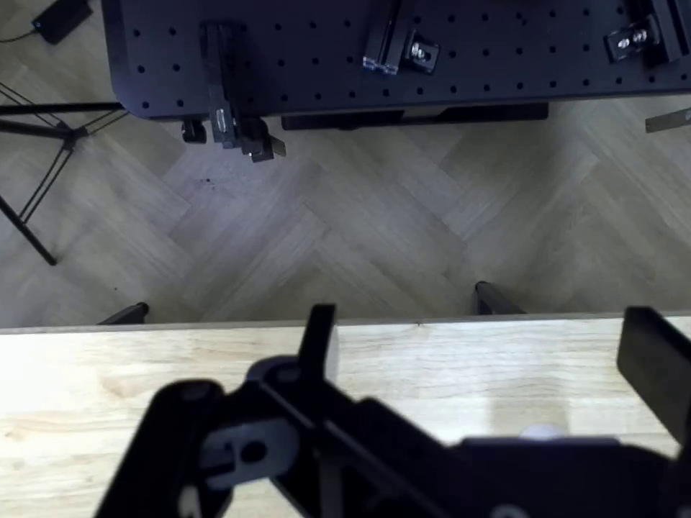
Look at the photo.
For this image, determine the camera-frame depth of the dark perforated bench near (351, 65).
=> 52.8 cm
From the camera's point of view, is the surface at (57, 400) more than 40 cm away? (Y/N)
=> Y
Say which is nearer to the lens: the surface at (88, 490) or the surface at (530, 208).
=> the surface at (88, 490)
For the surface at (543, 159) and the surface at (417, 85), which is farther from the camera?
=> the surface at (543, 159)
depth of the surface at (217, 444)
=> 10.5 cm
